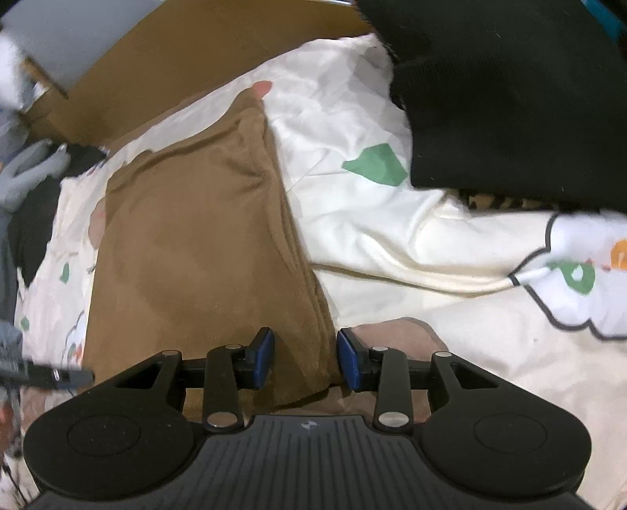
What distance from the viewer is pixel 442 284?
160 millimetres

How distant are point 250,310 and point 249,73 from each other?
1.354 feet

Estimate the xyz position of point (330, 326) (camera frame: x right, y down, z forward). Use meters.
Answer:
(0.011, 0.032, 0.156)

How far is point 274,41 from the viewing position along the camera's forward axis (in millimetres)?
371

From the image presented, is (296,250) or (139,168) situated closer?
(296,250)

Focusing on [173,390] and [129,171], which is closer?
[173,390]

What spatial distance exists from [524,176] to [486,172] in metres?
0.03

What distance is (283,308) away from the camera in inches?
6.44

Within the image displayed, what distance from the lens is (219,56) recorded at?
409mm

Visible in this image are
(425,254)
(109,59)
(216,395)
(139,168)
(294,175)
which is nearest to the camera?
(216,395)

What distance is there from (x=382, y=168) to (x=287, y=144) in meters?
0.10

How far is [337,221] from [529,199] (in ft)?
0.45

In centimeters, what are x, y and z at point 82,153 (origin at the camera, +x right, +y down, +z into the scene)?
(-64.5, -32.1, 59.0)

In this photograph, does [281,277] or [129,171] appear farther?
[129,171]

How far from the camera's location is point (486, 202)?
0.531 ft

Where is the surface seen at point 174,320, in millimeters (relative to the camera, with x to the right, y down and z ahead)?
(-98, 39, 192)

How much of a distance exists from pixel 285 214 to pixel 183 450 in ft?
0.56

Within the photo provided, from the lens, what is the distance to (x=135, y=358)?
0.19 m

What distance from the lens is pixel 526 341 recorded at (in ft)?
0.37

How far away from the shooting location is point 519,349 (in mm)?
114

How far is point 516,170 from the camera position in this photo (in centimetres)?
14.0

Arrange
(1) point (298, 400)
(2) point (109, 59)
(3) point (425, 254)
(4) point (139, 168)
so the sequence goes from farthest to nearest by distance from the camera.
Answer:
(2) point (109, 59), (4) point (139, 168), (3) point (425, 254), (1) point (298, 400)

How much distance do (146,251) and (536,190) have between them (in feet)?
1.02
